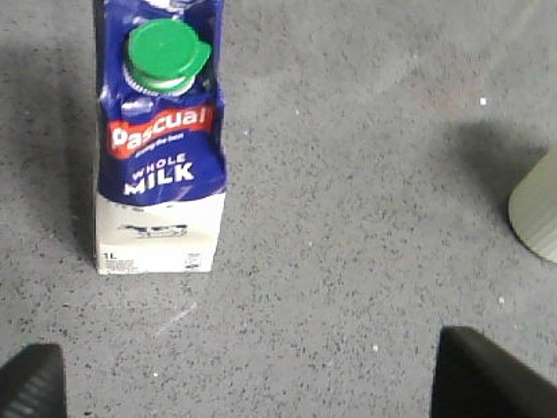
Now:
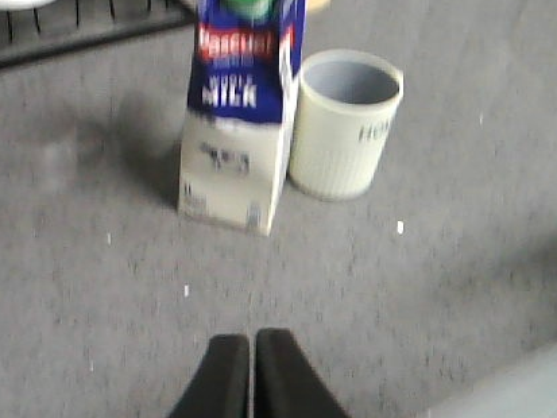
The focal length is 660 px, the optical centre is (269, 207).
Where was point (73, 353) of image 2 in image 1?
[261, 365]
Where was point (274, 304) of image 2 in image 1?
hidden
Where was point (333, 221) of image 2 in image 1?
[550, 292]
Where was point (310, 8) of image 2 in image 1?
out of view
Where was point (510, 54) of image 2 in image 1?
out of view
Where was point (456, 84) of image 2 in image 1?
out of view
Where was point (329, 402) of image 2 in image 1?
on the gripper
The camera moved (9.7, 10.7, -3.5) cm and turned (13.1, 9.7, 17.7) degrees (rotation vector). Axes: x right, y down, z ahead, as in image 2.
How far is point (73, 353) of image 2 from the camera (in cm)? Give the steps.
Same point in image 1: (261, 365)
Lens distortion: small
Corrected for the turn = (261, 365) rotated by (-13.1, -9.7, -17.7) degrees = (222, 550)
Shift in y = 550 − 353 = 197 px
Pixels from centre = 550 − 207 = 343 px
Depth = (focal length × move down − pixels from centre × move ahead) ÷ shift = (660 × 10.7 − 343 × (-3.5)) ÷ 197 = (7062 − (-1200.5)) ÷ 197 = 8262.5 ÷ 197 = 41.9 cm
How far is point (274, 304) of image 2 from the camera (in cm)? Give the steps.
Same point in image 1: hidden, so can't triangulate
Depth ≈ 46.2 cm
